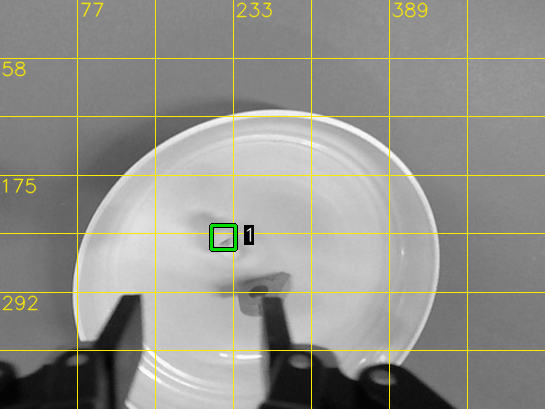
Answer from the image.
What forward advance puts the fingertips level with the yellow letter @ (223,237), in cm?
9.4 cm

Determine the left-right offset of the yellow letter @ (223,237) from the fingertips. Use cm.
right by 0.6 cm

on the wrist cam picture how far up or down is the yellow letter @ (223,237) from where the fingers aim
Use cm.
up by 0.3 cm

